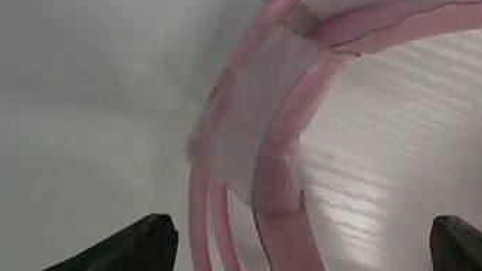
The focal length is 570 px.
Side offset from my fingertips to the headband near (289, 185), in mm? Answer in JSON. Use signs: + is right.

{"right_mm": -2}

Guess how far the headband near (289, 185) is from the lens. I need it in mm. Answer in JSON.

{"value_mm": 139}

